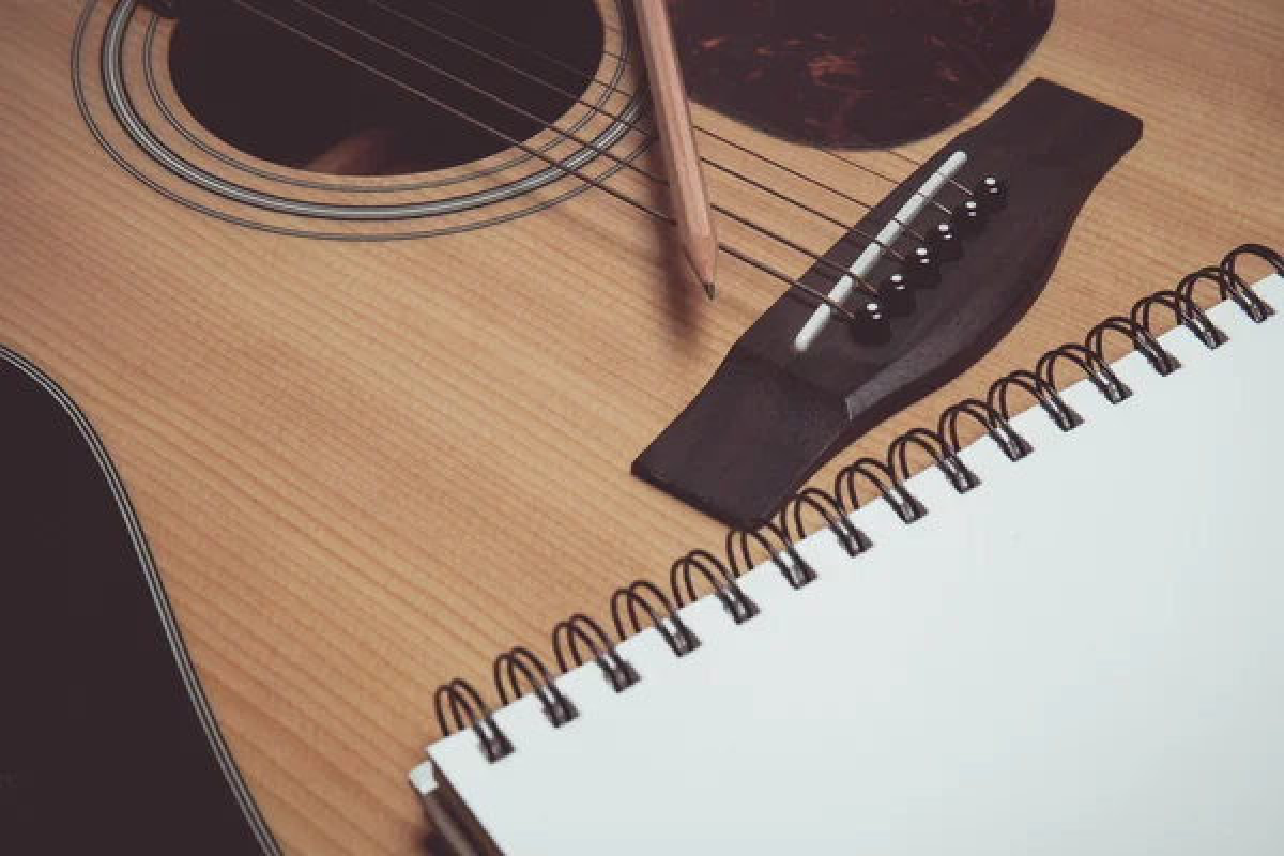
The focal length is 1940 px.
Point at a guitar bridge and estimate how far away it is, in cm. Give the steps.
Pixel: (895, 324)
Edges: (681, 499), (1118, 110)
Size in pixels = sqrt((1118 - 681)**2 + (499 - 110)**2) = 585 px
True size ~ 14.5 cm
Distance = focal length * true size / size in pixels = 1940 * 14.5 / 585 = 48.1 cm
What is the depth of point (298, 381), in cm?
48.6
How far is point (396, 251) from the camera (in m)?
0.515
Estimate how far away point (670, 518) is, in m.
0.453
